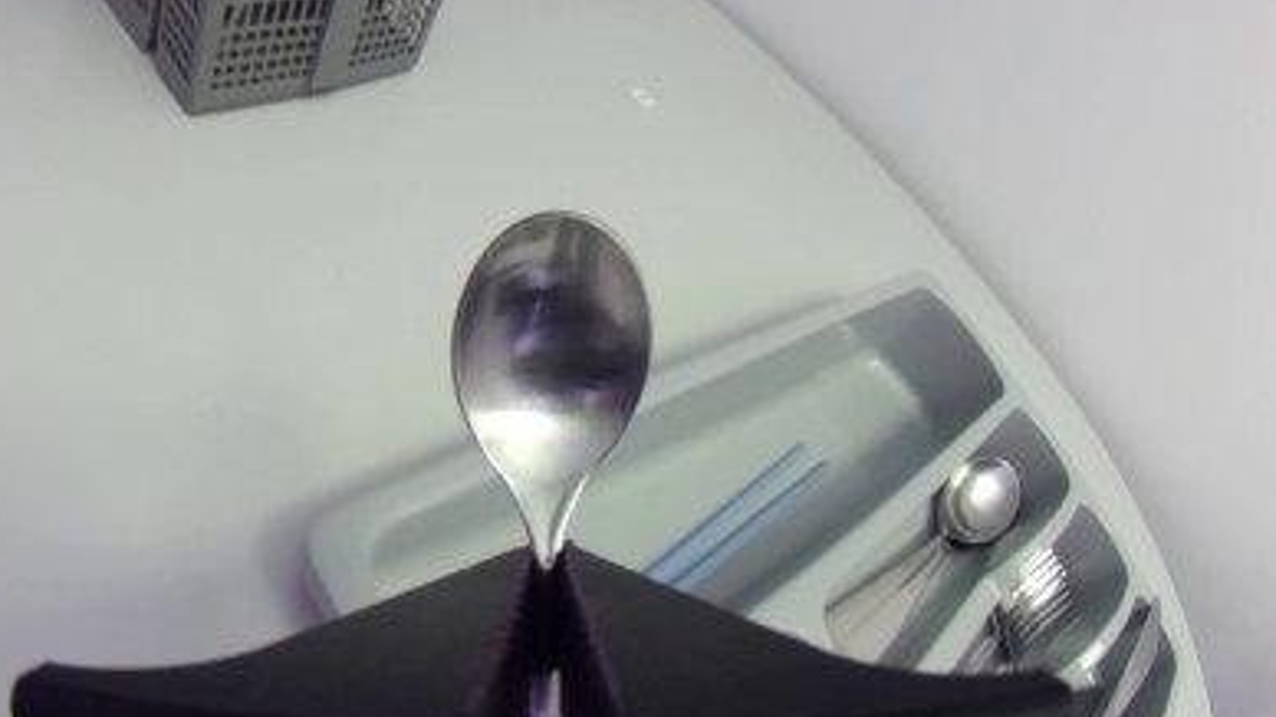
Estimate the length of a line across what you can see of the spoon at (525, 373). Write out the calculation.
Real size ≈ 2.7 cm
Edges: (455, 336), (626, 427)
Size in the image = √((626 − 455)² + (427 − 336)²) = 194 px
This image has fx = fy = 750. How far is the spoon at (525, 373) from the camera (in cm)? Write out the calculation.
Distance from the camera = focal length × real size ÷ size in the image = 750 × 2.7 ÷ 194 = 10.4 cm
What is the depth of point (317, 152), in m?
0.325
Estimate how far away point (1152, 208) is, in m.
0.459
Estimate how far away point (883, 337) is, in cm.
39.4
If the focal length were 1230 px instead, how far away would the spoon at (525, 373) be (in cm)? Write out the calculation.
Distance from the camera = focal length × real size ÷ size in the image = 1230 × 2.7 ÷ 194 = 17.1 cm
